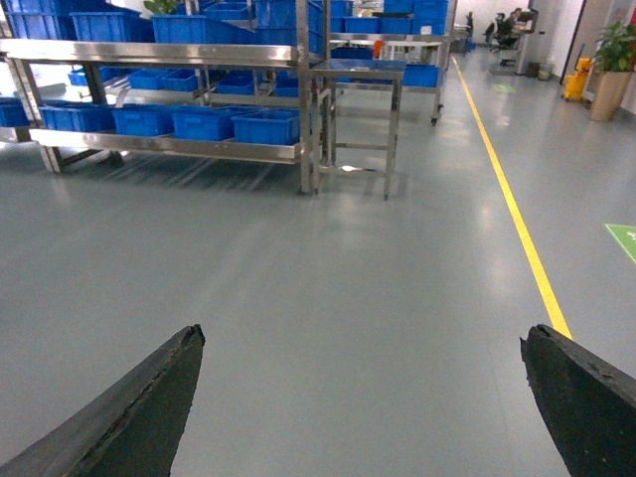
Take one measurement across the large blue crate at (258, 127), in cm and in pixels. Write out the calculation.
True size ≈ 39.6 cm
Edge pixels: (235, 127), (299, 127)
Size in pixels = 299 - 235 = 64 px
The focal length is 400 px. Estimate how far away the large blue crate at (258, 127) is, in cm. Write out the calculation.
Depth = focal length * true size / size in pixels = 400 * 39.6 / 64 = 247.5 cm
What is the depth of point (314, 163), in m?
2.561
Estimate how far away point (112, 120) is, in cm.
276.4
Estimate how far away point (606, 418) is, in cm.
7.4
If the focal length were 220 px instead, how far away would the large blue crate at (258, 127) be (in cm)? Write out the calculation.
Depth = focal length * true size / size in pixels = 220 * 39.6 / 64 = 136.1 cm
